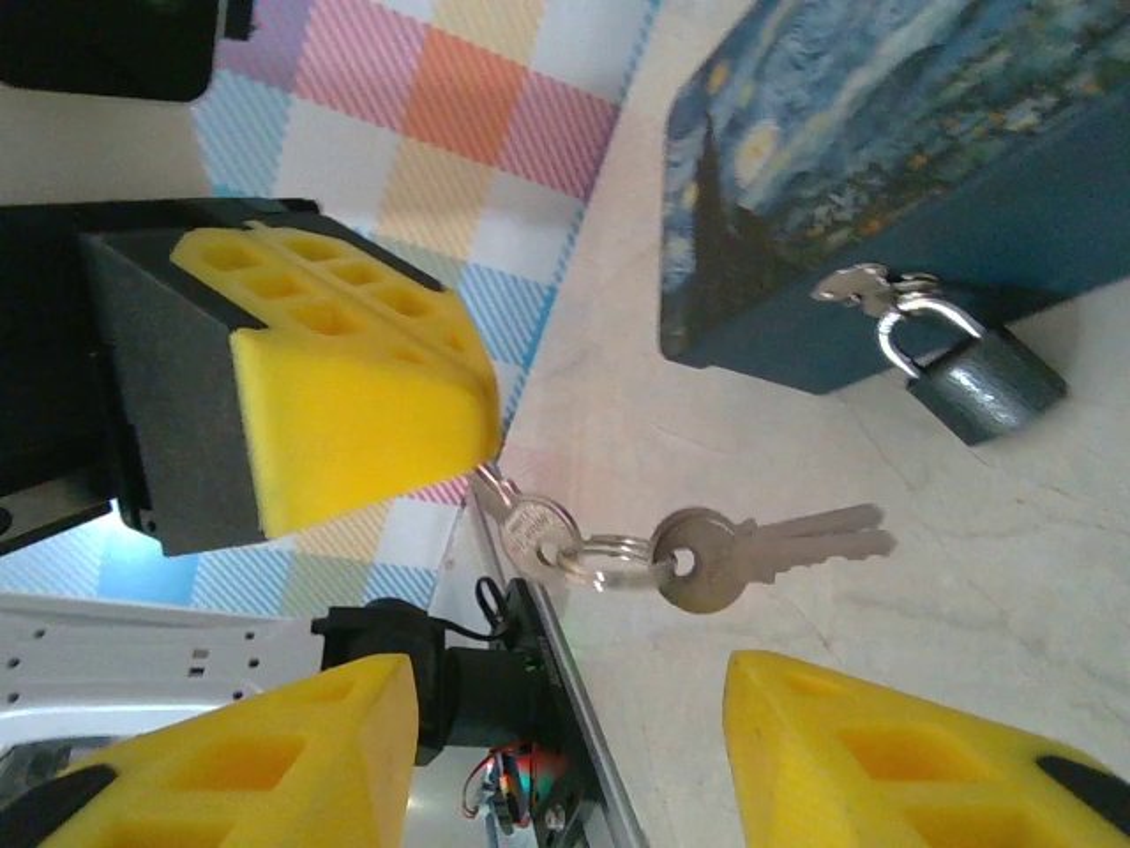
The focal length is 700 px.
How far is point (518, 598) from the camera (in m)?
0.532
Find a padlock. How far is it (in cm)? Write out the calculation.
Location: (986, 387)
Edges: (897, 304), (1026, 422)
Span in pixels = √((1026 − 897)² + (422 − 304)²) = 175 px
Real span ≈ 4.9 cm
Distance from the camera = focal length × real span / span in pixels = 700 × 4.9 / 175 = 19.6 cm
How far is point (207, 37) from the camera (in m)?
0.133
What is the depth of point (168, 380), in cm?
11.2
